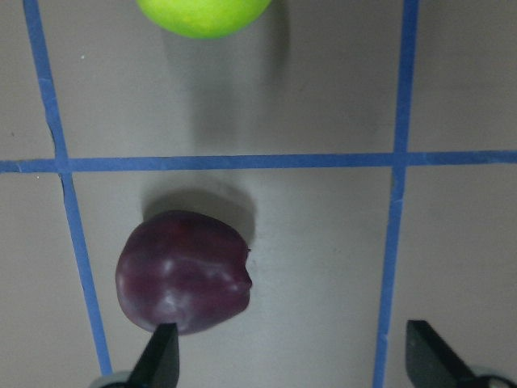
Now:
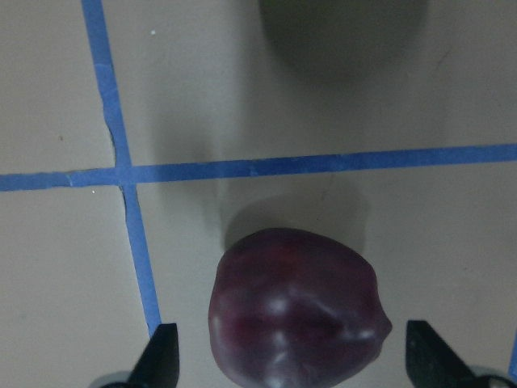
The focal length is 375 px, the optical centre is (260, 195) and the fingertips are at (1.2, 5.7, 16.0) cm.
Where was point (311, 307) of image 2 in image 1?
[191, 267]
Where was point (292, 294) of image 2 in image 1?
[176, 257]
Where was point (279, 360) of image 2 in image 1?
[165, 305]
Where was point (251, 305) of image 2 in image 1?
[145, 265]
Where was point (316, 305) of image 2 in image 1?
[194, 265]
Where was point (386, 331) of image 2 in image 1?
[249, 286]
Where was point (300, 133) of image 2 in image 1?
[198, 138]
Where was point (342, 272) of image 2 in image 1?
[219, 242]
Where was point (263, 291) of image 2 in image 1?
[156, 254]
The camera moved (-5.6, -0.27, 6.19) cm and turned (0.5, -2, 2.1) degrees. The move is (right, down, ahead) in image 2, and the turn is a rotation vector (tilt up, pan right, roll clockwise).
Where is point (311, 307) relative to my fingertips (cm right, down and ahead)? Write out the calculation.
In image 1: (191, 267)
Lens distortion: small
Without the rotation = (191, 267) rotated by (-0.5, 2, -2.1) degrees = (207, 272)
Shift in x = 207 - 311 = -104 px
Pixels from centre = 207 - 260 = -53 px
Depth = (focal length * move right - pixels from centre * move ahead) / shift = (375 * (-5.6) - (-53) * 6.19) / (-104) = (-2100 - (-328.07)) / (-104) = -1771.93 / (-104) = 17.0 cm
Right of the camera = (x - centre x) * depth / focal length = (311 - 260) * 17.0 / 375 = 2.3 cm
Down from the camera = (y - centre y) * depth / focal length = (307 - 195) * 17.0 / 375 = 5.1 cm
Offset = (right, down, depth) - fingertips = (2.3, 5.1, 17.0) - (1.2, 5.7, 16.0) = (1.1, -0.6, 1.0) cm
Between the fingers? maybe
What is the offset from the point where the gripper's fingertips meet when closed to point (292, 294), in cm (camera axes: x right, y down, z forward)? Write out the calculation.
In image 1: (176, 257)
Lens distortion: small
Without the rotation = (176, 257) rotated by (-0.5, 2, -2.1) degrees = (192, 263)
Shift in x = 192 - 292 = -100 px
Pixels from centre = 192 - 260 = -68 px
Depth = (focal length * move right - pixels from centre * move ahead) / shift = (375 * (-5.6) - (-68) * 6.19) / (-100) = (-2100 - (-420.92)) / (-100) = -1679.08 / (-100) = 16.8 cm
Right of the camera = (x - centre x) * depth / focal length = (292 - 260) * 16.8 / 375 = 1.4 cm
Down from the camera = (y - centre y) * depth / focal length = (294 - 195) * 16.8 / 375 = 4.4 cm
Offset = (right, down, depth) - fingertips = (1.4, 4.4, 16.8) - (1.2, 5.7, 16.0) = (0.2, -1.3, 0.8) cm
Between the fingers? maybe
